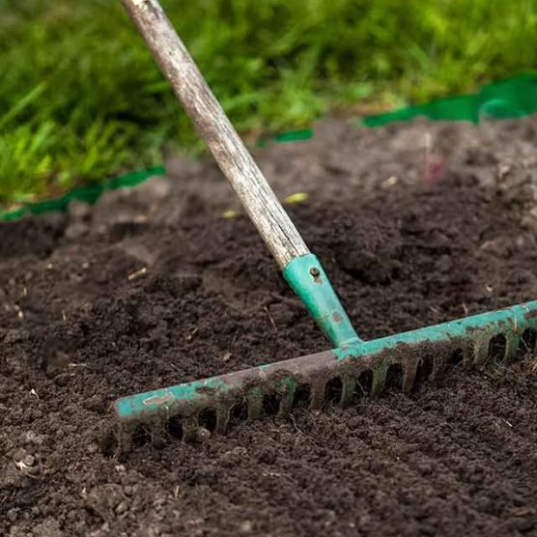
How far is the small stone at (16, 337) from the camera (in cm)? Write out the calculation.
Endpoints: (0, 338), (28, 334)
True span ≈ 7.7 cm
Span in pixels = √((28 - 0)² + (338 - 334)²) = 28 px
Focal length ≈ 1050 px
Depth = focal length · true span / span in pixels = 1050 · 7.7 / 28 = 288.8 cm
